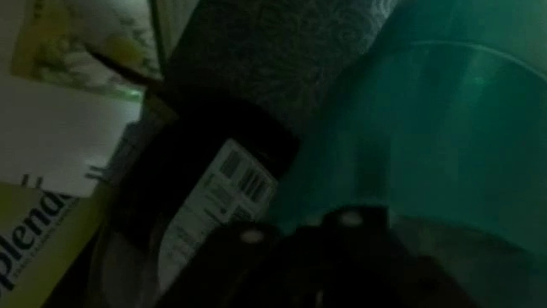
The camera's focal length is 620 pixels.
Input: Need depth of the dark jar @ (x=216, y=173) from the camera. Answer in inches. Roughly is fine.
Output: 12
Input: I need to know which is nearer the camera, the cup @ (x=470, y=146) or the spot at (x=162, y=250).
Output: cup @ (x=470, y=146)
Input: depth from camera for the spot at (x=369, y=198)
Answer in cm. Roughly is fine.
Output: 13
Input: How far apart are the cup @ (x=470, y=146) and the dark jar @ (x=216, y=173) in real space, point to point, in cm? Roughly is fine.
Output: 18
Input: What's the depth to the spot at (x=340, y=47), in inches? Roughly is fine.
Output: 11
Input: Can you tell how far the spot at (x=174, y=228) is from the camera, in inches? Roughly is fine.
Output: 11
